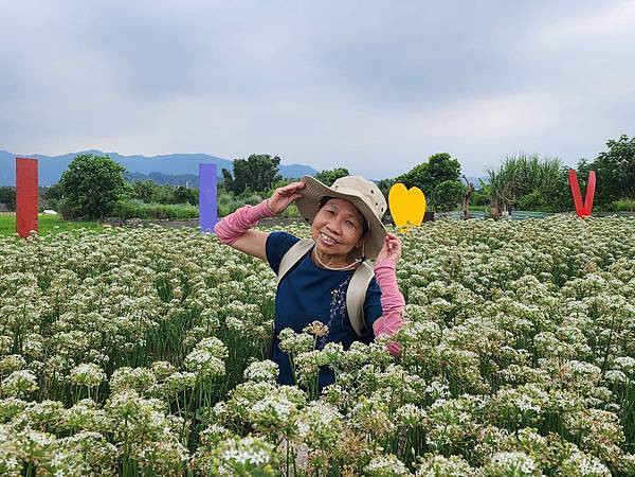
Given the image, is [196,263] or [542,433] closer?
[542,433]

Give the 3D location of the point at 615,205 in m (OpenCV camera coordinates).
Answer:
(18.33, -2.05, 35.19)

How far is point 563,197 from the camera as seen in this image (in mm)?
33969

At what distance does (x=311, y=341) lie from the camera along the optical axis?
9.73 feet

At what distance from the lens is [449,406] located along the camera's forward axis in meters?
2.11

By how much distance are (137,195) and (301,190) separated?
4264 centimetres

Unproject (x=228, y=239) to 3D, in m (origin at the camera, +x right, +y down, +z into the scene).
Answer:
(-0.67, 0.00, 4.27)

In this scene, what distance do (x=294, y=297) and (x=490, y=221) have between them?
1103 centimetres

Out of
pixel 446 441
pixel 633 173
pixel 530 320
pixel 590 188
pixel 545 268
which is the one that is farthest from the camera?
pixel 633 173

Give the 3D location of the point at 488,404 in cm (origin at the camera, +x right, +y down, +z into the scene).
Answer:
(68, 66, 226)

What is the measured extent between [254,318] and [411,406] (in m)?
2.64

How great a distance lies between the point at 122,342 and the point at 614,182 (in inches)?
1309

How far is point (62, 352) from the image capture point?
3441 mm

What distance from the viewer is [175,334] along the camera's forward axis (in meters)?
4.71

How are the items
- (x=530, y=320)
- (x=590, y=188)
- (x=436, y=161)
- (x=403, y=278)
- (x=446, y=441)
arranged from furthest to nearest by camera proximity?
(x=436, y=161), (x=590, y=188), (x=403, y=278), (x=530, y=320), (x=446, y=441)

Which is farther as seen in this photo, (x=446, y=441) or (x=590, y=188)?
(x=590, y=188)

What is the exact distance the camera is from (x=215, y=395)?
4.04 m

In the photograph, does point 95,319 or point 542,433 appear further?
point 95,319

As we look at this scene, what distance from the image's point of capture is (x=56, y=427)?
6.98ft

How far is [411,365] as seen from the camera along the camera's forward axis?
3.12m

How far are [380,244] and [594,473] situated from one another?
2237 mm

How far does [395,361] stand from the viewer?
137 inches

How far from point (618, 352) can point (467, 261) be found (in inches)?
129
